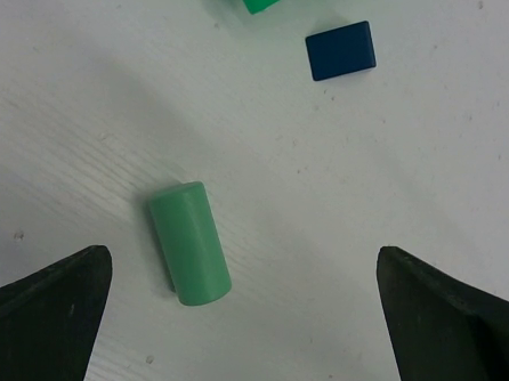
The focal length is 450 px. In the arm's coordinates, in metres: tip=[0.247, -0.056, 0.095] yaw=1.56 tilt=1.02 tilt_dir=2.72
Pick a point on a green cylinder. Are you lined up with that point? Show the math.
Green cylinder: pixel (182, 215)
Going straight down, the gripper lands at: (143, 259)
Error right in the image ≈ 0.010 m
Error up in the image ≈ 0.023 m
Image right, in the arm's axes = (cos(yaw), sin(yaw)) = (cos(1.56), sin(1.56)) = (0.011, 1.000)
Image up, in the arm's axes = (-sin(yaw), cos(yaw)) = (-1.000, 0.011)
Move = error right * image right + error up * image up = 0.010 * (0.011, 1.000) + 0.023 * (-1.000, 0.011) = (-0.023, 0.010) m
Goal = tip + move = (0.247, -0.056) + (-0.023, 0.010) = (0.224, -0.046) m
Length of the move = sqrt((-0.023)^2 + 0.010^2) = 0.025 m
Lined up (within 0.02 m)? 0.025 >= 0.02, so no
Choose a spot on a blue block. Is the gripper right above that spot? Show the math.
Blue block: pixel (341, 51)
Going straight down, the gripper lands at: (143, 259)
Error right in the image ≈ 0.120 m
Error up in the image ≈ 0.130 m
Image right, in the arm's axes = (cos(yaw), sin(yaw)) = (cos(1.56), sin(1.56)) = (0.011, 1.000)
Image up, in the arm's axes = (-sin(yaw), cos(yaw)) = (-1.000, 0.011)
Move = error right * image right + error up * image up = 0.120 * (0.011, 1.000) + 0.130 * (-1.000, 0.011) = (-0.129, 0.121) m
Goal = tip + move = (0.247, -0.056) + (-0.129, 0.121) = (0.118, 0.065) m
Length of the move = sqrt((-0.129)^2 + 0.121^2) = 0.177 m
Lined up (within 0.02 m)? 0.177 >= 0.02, so no
